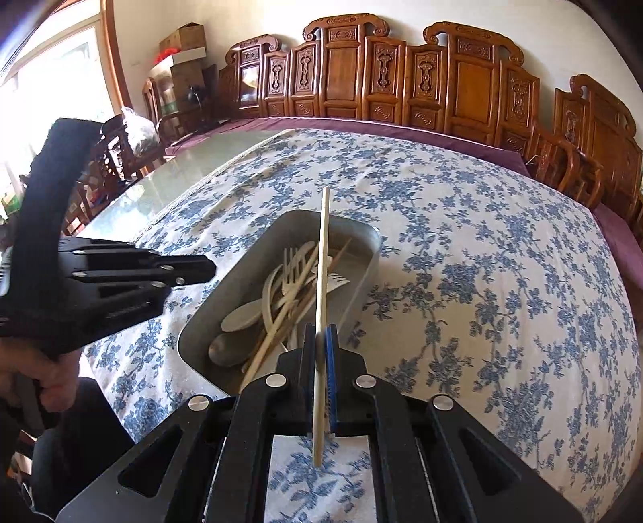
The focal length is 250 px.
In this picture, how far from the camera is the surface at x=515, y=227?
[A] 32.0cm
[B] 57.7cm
[A] 32.0cm
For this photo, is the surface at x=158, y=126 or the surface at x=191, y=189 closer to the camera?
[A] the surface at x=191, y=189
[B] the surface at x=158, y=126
[A] the surface at x=191, y=189
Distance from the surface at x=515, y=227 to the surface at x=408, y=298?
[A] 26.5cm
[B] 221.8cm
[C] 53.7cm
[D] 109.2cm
[A] 26.5cm
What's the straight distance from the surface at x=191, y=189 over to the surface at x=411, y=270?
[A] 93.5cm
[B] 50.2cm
[B] 50.2cm
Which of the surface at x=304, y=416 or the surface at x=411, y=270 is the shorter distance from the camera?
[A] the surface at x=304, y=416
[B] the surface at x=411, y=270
[A] the surface at x=304, y=416
